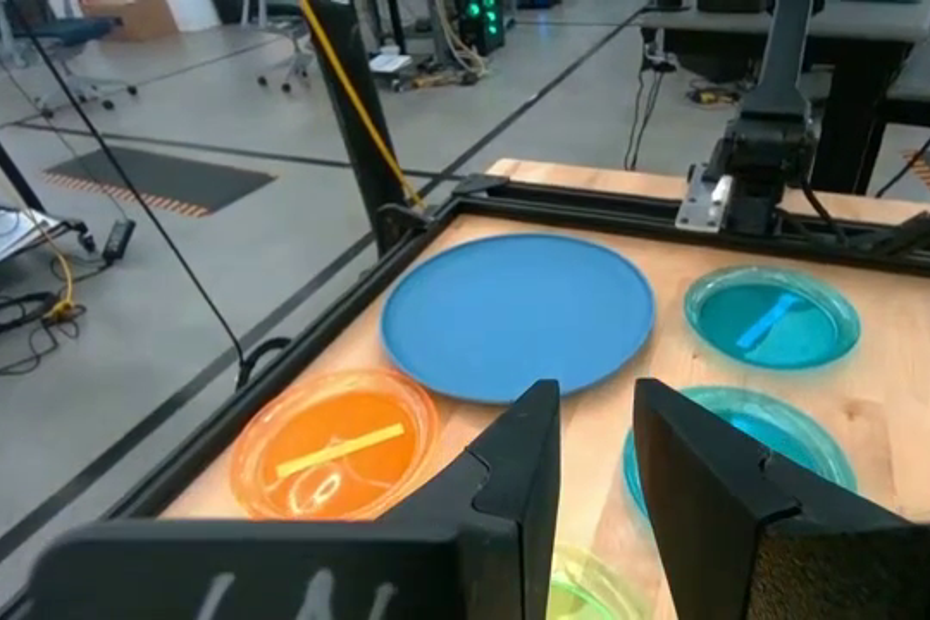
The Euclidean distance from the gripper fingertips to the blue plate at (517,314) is 0.44 m.
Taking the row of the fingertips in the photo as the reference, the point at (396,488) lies below it.
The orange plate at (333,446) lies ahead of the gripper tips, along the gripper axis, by 0.28 m.
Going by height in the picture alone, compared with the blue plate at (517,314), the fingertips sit lower.
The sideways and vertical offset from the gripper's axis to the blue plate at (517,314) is 0.04 m to the left and 0.13 m down.
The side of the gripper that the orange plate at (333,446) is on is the left.
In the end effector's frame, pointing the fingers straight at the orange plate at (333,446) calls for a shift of 0.18 m to the left and 0.19 m down.
